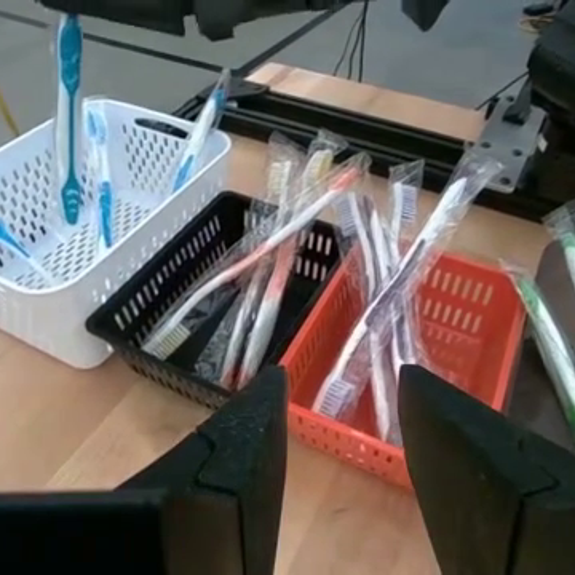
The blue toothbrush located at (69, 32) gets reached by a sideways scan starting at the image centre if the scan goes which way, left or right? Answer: Left.
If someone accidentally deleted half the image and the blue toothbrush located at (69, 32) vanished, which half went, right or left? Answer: Left.
